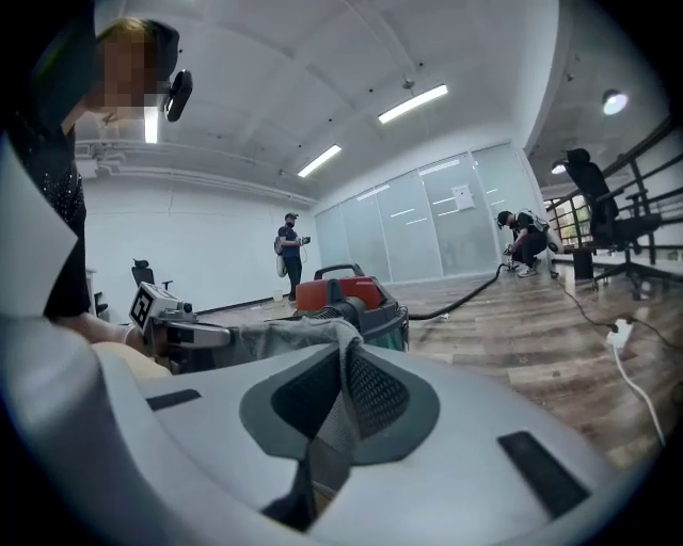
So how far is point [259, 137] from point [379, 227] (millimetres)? Estimated: 3732 mm.
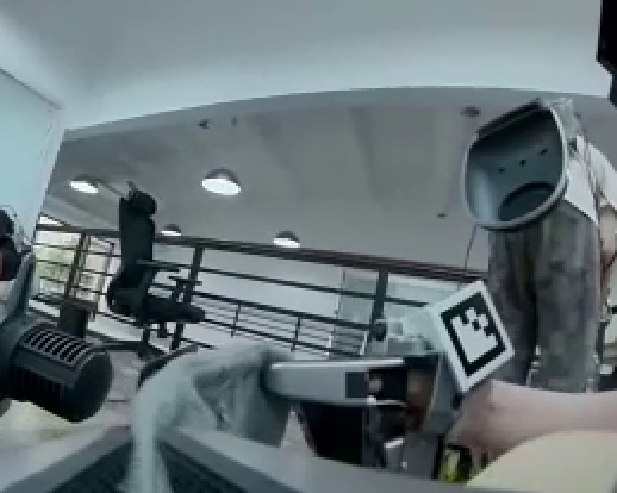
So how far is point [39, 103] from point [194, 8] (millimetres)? Estimated: 2062 mm.
